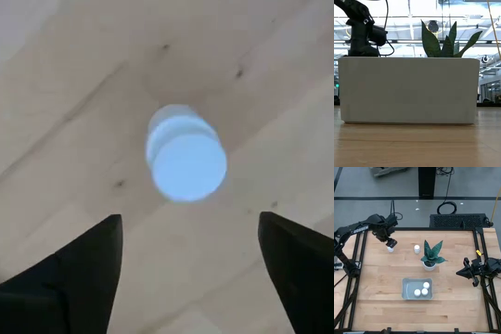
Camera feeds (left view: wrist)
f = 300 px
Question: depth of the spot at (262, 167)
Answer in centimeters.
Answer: ~22.1 cm.

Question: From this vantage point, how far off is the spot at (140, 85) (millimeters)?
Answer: ~197 mm.

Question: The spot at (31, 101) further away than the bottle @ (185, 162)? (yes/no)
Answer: Yes.

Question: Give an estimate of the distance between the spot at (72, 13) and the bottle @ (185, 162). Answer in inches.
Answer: ~4.7 in.

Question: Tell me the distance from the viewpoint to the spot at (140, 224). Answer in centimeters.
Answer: ~23.1 cm.

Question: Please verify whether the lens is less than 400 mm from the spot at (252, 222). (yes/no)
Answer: Yes.

